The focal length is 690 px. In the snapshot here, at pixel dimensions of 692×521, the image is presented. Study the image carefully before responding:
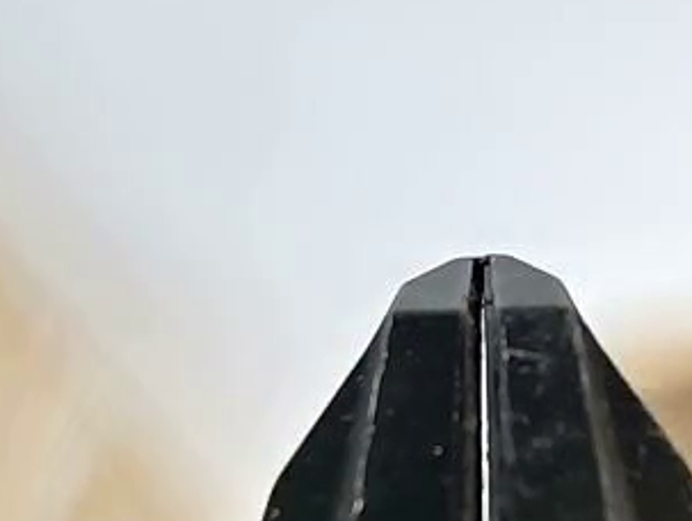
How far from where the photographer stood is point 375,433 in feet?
0.22

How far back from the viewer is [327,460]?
6.5cm

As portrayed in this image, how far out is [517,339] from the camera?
0.07 m

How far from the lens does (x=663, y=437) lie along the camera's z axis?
6.1 cm

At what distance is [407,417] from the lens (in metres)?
0.07

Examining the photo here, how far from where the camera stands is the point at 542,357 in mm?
69
